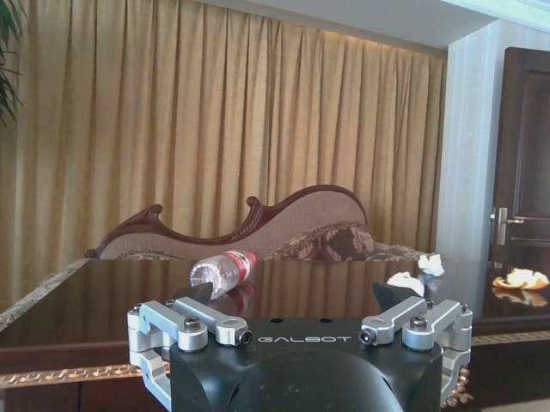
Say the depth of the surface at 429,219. 123.5in
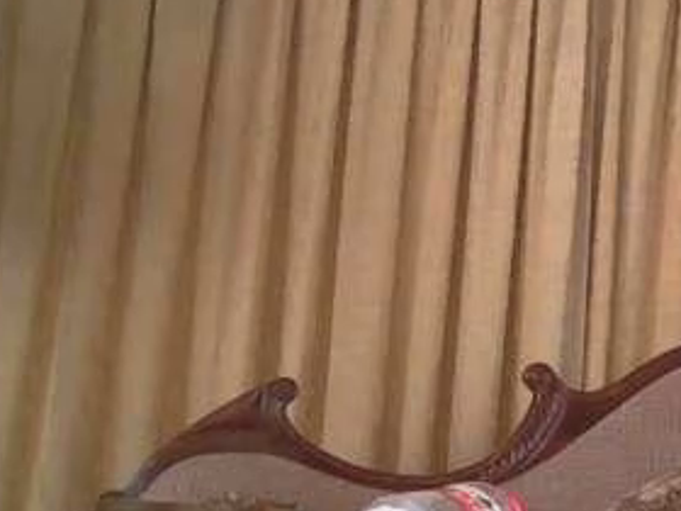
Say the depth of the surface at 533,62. 106.1in
